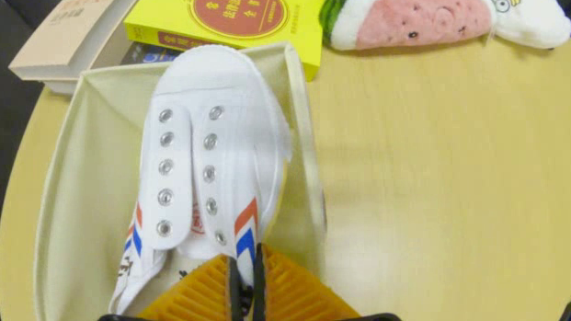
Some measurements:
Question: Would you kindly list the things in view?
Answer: Sneaker, cream box, books, plush toys, table, orange gripper fingers

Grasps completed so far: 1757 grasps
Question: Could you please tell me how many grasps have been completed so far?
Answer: 1757 grasps

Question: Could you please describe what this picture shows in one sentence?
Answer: A gripper with orange fingers is at a white canvas sneaker over an open cream box on a wooden table, with books and plush toys nearby.

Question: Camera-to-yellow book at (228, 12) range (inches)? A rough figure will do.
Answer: The camera is 13 inches from the yellow book at (228, 12).

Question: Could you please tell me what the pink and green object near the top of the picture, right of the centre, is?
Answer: It is a plush toy that looks like a slice of watermelon.

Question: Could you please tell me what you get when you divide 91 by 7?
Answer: Dividing 91 by 7 gives 13.

